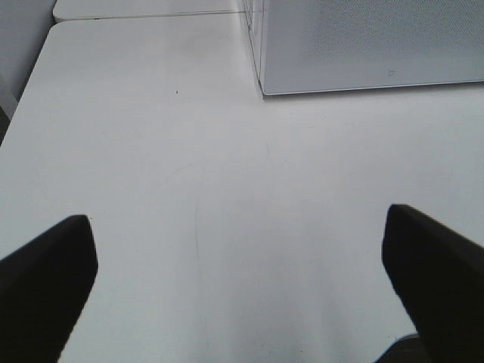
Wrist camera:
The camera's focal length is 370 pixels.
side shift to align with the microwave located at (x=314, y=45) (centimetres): right by 9.8
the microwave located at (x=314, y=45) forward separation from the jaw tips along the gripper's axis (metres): 0.388
